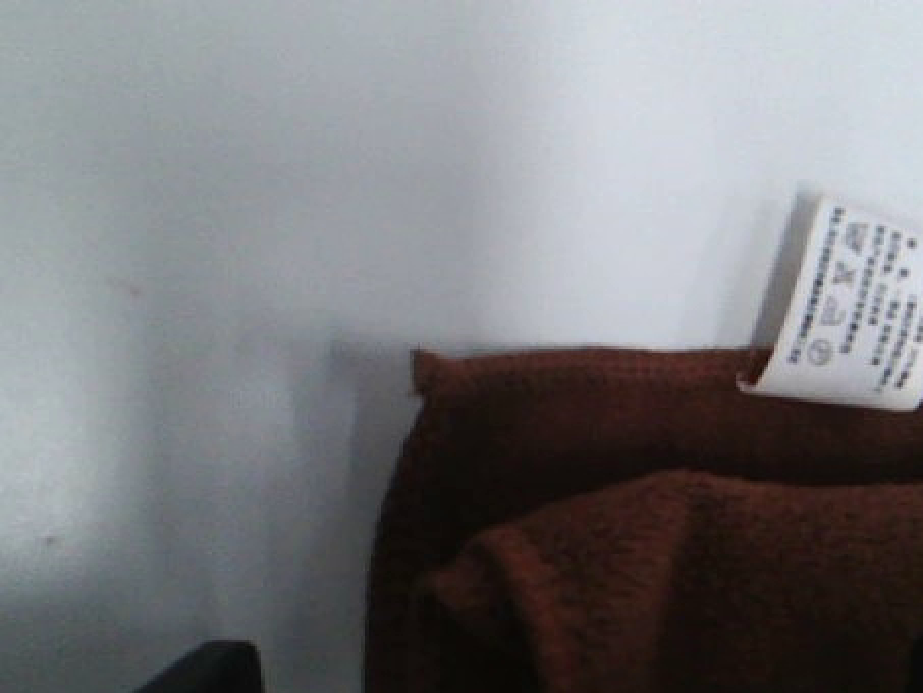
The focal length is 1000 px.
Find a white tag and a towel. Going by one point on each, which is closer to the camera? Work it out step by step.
White tag: pixel (852, 306), depth: about 16.2 cm
Towel: pixel (791, 675), depth: about 12.6 cm
Compare the depths: 12.6 < 16.2
Closer: towel
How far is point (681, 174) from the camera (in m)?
0.152
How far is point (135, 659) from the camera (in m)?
0.128
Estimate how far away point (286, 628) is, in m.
0.135
